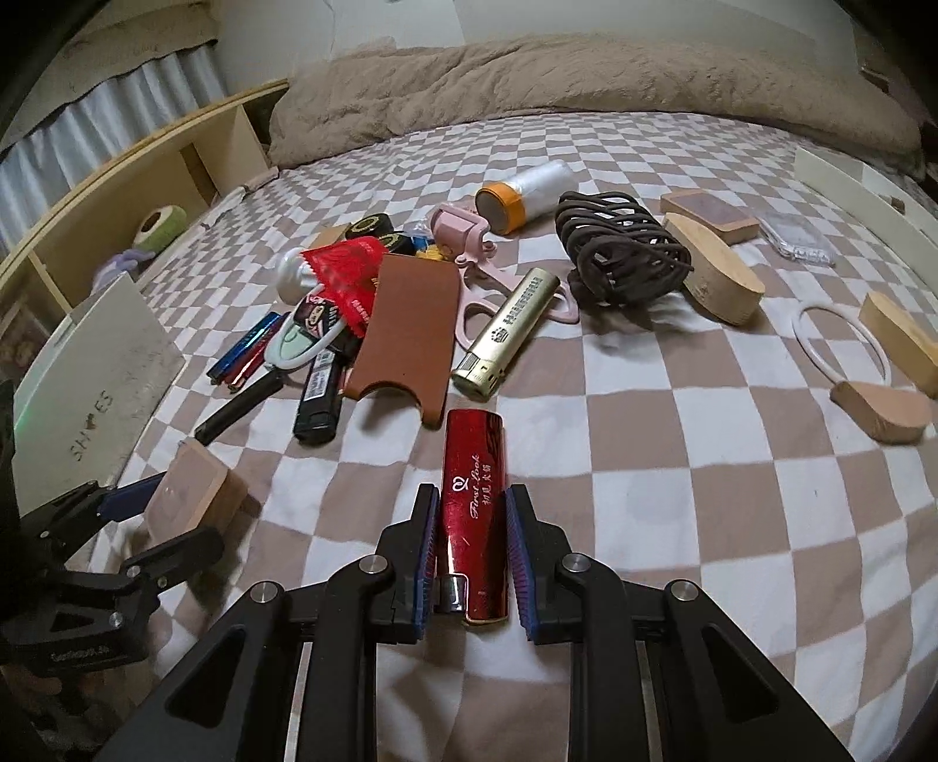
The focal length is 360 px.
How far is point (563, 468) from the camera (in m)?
0.13
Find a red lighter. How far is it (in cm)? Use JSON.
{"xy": [470, 559], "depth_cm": 10.3}
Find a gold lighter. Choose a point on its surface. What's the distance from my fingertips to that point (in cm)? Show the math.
Where the fingertips would meet: at (475, 503), depth ≈ 12.9 cm
Gold lighter: at (483, 366), depth ≈ 16.3 cm
Forward = object depth - fingertip depth = 16.3 - 12.9 = 3.4 cm
Right of the fingertips ≈ 0.4 cm
Down from the fingertips ≈ -5.3 cm
Distance = √(forward² + right² + down²) = √(3.4² + 0.4² + (-5.3)²) = 6.3 cm
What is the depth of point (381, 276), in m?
0.18
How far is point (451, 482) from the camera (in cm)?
11.8
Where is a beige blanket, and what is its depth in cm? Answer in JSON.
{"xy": [363, 109], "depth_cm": 62.4}
